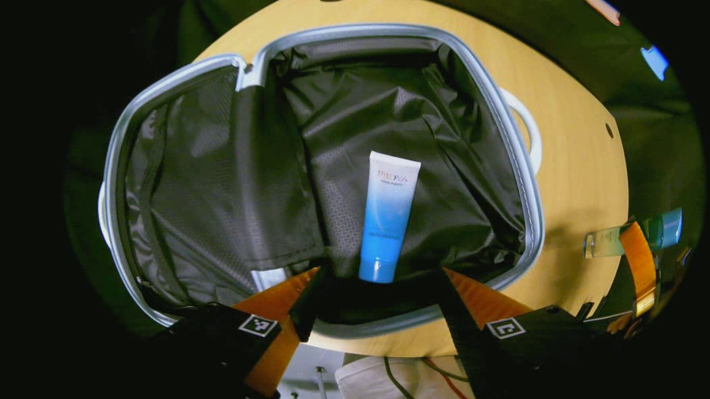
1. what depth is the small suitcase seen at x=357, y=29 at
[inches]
It's about 6.3 in away.
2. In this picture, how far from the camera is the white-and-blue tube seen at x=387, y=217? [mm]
Around 188 mm.
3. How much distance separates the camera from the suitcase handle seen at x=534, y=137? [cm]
Looks like 17.2 cm.
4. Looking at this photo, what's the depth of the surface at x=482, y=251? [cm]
It's 19.1 cm away.
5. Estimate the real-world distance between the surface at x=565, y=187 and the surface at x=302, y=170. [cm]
That's roughly 39.8 cm.
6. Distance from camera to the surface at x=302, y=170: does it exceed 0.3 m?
no
